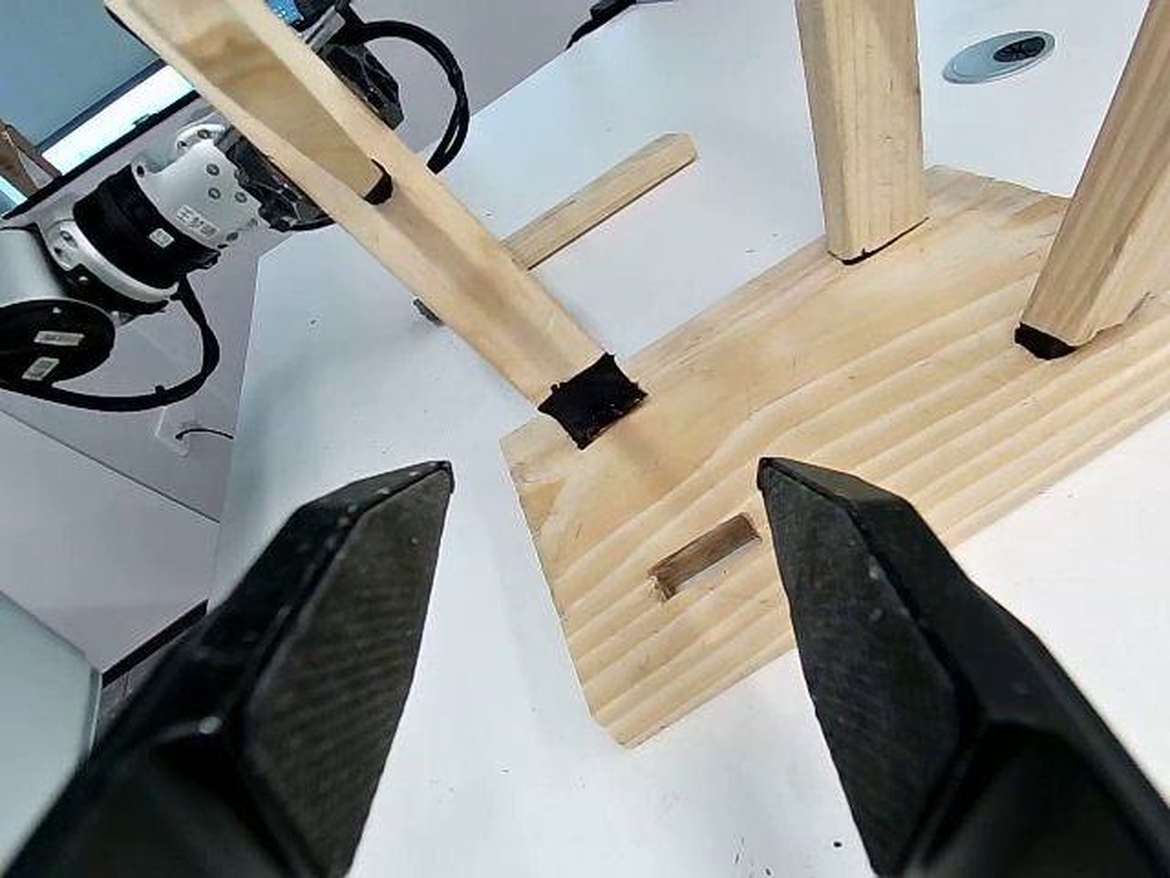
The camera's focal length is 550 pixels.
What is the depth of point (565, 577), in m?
0.209
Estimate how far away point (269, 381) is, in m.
0.483
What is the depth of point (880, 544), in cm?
6.5
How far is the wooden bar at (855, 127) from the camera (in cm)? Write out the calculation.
True size: about 4.0 cm
Edges: (814, 131), (920, 121)
Size in the image = sqrt((920 - 814)^2 + (131 - 121)^2) = 106 px
Distance = focal length * true size / size in the image = 550 * 4.0 / 106 = 20.8 cm
